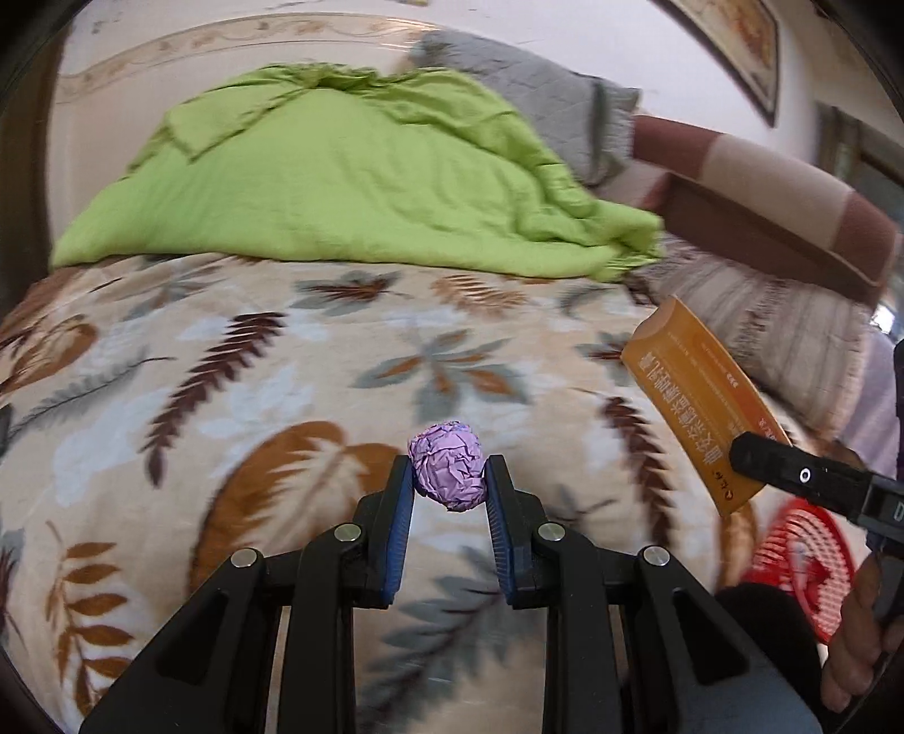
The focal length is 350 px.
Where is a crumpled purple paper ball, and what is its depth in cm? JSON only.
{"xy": [448, 475], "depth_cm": 10.8}
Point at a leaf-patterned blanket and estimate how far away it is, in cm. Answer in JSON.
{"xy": [238, 394], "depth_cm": 23.5}
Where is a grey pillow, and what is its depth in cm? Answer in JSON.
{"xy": [543, 106], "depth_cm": 68.5}
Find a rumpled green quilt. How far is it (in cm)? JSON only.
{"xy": [339, 186], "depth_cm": 49.7}
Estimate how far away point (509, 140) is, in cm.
63.5
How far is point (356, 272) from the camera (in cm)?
46.6
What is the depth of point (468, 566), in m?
0.168
